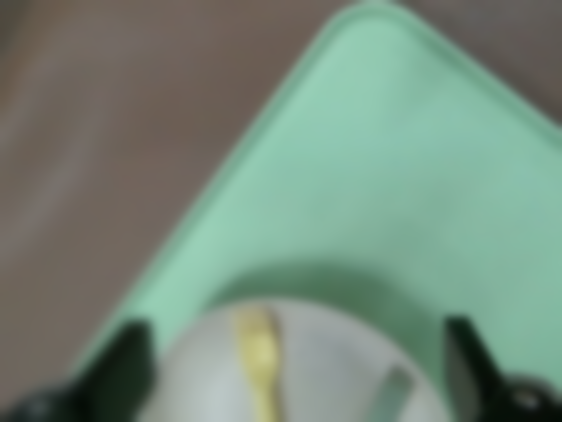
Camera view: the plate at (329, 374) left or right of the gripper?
Right.
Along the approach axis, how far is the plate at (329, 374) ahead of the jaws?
About 0.132m.
